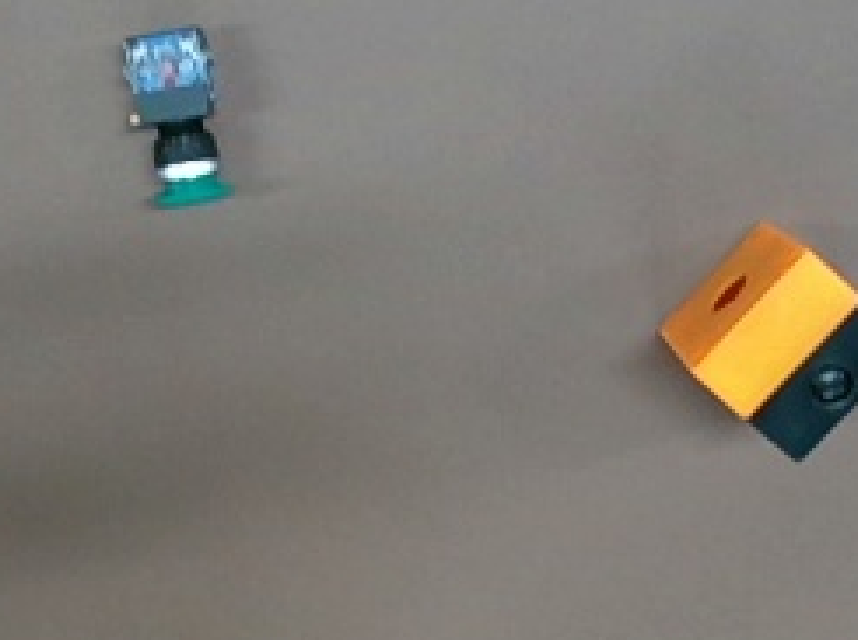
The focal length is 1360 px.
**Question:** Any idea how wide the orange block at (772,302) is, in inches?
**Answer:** 2.8in.

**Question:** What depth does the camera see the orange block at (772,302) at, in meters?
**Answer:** 0.574m.

